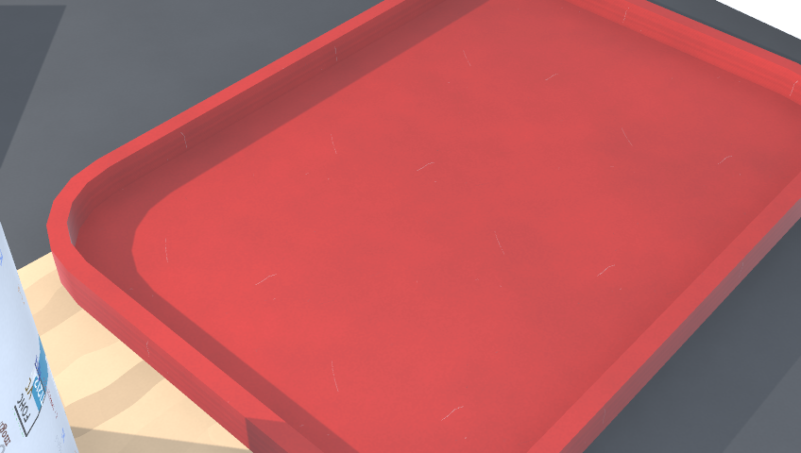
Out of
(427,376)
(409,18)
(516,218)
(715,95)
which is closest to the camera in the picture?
(427,376)

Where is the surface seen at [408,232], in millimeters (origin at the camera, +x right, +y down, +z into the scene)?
(3, 2, 339)

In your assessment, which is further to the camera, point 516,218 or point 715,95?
point 715,95

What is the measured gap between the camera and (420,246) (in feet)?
1.096

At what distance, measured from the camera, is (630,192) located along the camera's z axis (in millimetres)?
355

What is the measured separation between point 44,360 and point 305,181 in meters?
0.140

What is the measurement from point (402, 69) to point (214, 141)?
0.272 feet

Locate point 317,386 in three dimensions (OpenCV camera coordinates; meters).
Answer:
(-0.023, 0.045, 0.292)

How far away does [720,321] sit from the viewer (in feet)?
1.045

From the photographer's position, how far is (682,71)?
1.345ft

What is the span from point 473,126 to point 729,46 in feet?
0.361

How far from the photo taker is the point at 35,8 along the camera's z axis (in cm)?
44.8

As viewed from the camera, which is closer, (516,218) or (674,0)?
(516,218)

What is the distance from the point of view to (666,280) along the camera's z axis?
0.324 m

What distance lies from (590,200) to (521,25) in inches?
4.41

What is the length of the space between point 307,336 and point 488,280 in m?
0.060

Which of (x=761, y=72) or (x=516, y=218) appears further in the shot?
(x=761, y=72)

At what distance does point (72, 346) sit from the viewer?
0.305m

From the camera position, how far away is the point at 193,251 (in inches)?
13.03

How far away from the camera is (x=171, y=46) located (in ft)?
1.401

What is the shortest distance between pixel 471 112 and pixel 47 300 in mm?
166

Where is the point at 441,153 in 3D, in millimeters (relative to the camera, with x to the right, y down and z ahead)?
(15, -26, 370)

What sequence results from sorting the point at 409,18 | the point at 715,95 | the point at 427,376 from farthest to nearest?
1. the point at 409,18
2. the point at 715,95
3. the point at 427,376
